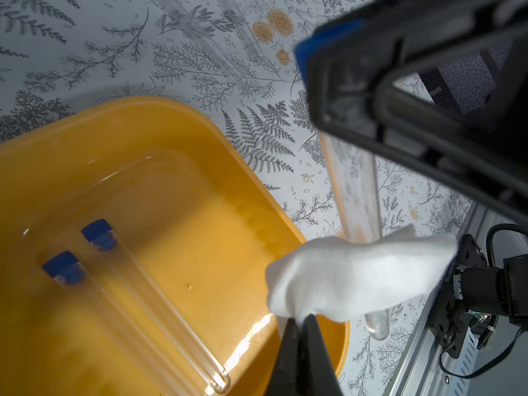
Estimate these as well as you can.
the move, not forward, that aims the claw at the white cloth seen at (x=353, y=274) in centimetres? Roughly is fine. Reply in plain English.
Translate 2 centimeters right and 2 centimeters up.

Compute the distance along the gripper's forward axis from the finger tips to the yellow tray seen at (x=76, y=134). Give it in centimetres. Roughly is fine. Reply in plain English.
Roughly 8 centimeters.

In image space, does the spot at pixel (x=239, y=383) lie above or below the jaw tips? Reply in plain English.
The spot at pixel (x=239, y=383) appears below the jaw tips in the photo.

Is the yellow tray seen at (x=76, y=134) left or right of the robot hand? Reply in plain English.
Confirmed: left.

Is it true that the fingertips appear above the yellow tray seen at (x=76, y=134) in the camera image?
No.

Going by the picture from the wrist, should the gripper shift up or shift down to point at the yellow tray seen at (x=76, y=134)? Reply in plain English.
Direction: up.

